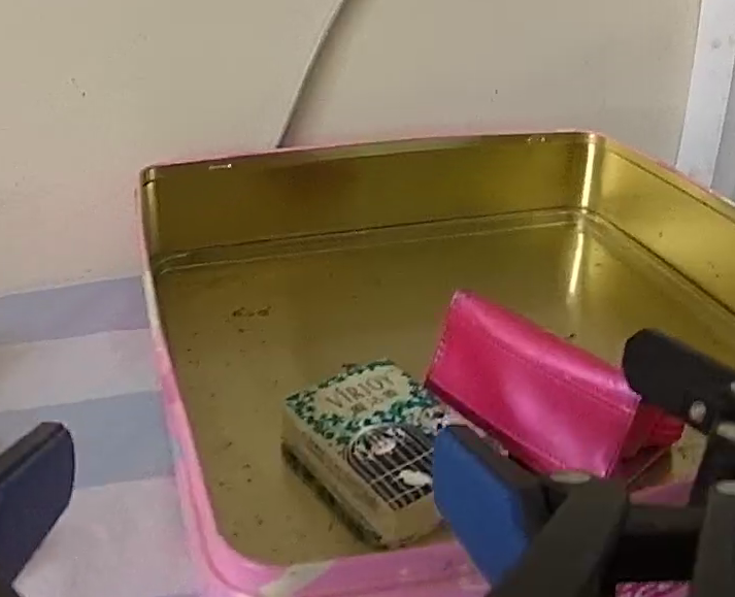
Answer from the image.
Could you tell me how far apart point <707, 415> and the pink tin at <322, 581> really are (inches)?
4.0 inches
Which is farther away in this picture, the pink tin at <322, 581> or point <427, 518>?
Point <427, 518>
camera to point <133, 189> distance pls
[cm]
43.3 centimeters
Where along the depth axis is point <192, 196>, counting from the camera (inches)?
16.9 inches
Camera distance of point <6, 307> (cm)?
40.3 centimeters
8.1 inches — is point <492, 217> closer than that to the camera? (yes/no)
No
